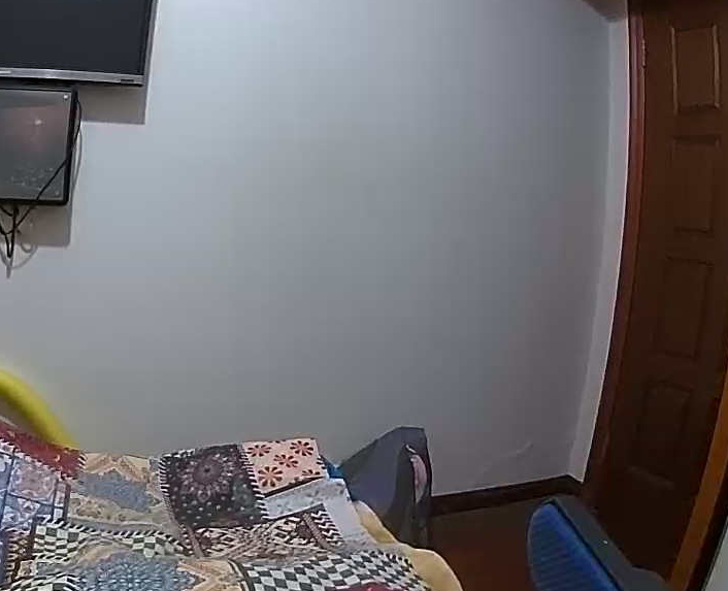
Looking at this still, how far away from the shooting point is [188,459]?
104.4cm

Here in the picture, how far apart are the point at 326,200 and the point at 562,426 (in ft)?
4.375

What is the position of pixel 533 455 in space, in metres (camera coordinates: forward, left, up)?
(2.349, -0.671, -0.606)

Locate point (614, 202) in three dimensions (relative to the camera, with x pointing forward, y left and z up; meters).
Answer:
(2.332, -0.986, 0.363)

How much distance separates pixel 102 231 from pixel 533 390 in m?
1.600

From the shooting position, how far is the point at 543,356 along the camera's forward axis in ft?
7.517

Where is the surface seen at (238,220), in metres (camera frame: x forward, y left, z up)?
(1.699, 0.339, 0.207)

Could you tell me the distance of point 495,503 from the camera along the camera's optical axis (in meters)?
2.292

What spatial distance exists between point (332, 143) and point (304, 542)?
4.006 feet

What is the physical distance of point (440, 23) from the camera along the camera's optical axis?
192.5cm

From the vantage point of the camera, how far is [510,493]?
2.310 m

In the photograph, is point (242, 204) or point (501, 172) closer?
point (242, 204)

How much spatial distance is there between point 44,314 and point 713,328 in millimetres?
2027

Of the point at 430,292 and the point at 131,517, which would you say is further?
the point at 430,292

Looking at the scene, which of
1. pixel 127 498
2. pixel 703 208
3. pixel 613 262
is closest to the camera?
pixel 127 498

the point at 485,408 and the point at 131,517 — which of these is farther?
the point at 485,408

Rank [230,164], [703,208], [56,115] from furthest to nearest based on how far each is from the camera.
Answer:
[703,208] > [230,164] > [56,115]

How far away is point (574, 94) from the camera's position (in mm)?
2222

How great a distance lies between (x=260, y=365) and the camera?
178.1cm

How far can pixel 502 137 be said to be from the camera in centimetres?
208.1

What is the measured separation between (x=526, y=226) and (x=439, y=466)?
0.882 metres

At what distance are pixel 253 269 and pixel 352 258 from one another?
1.004 ft

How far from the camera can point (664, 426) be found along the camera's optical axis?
2028 millimetres
